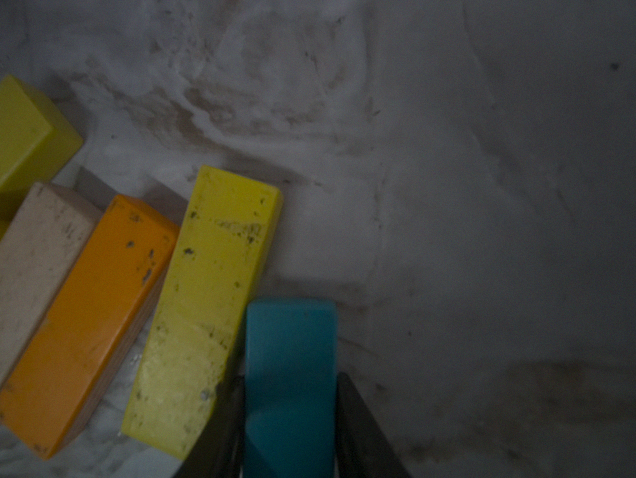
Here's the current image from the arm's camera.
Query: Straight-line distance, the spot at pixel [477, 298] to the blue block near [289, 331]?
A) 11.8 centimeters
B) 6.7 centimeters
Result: B
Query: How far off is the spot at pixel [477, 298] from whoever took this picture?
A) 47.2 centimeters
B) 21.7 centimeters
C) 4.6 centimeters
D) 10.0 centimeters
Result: D
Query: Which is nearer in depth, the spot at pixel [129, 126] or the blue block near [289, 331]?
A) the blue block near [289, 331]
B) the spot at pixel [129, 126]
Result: A
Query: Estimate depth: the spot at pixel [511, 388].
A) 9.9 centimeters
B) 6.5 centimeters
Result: A
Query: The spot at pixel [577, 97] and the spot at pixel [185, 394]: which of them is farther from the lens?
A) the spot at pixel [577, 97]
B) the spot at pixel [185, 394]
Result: A
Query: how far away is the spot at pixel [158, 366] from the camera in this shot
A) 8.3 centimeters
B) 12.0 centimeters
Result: A
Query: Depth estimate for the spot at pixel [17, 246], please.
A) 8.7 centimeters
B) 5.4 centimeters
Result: A
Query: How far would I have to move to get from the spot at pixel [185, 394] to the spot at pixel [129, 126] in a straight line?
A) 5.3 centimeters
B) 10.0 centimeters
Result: B
